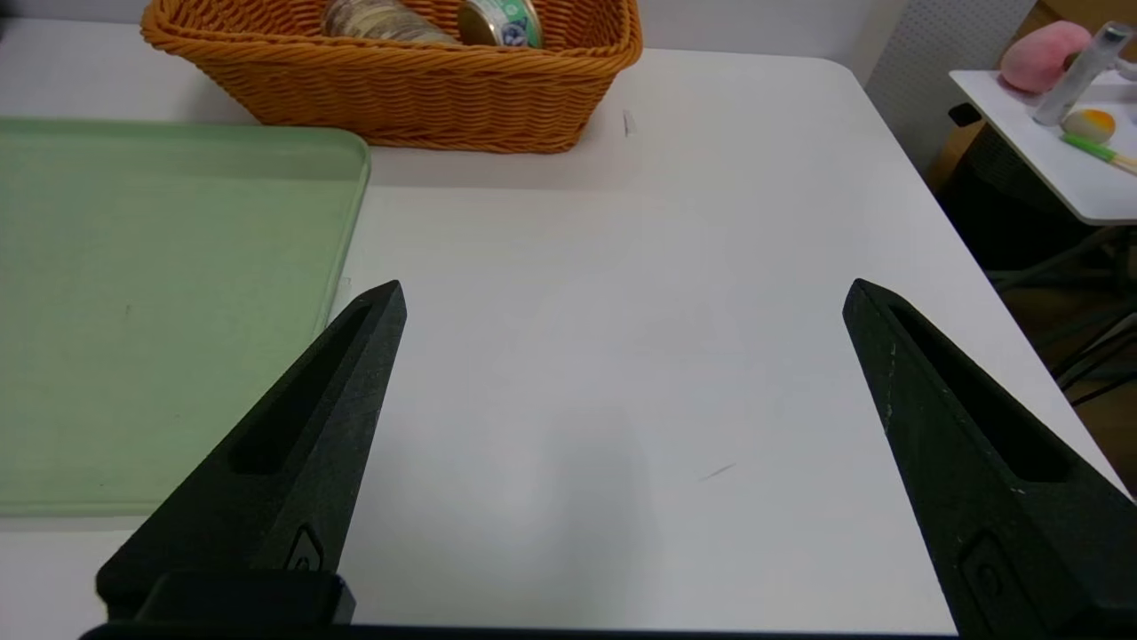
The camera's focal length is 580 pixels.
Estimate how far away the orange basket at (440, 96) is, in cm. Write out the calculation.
True size ≈ 24.5 cm
Edge pixels: (210, 76), (614, 76)
Size in the image = 614 - 210 = 404 px
Distance = focal length · true size / size in the image = 580 · 24.5 / 404 = 35.2 cm
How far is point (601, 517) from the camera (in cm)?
25.4
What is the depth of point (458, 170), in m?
0.40
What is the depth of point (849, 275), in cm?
36.6
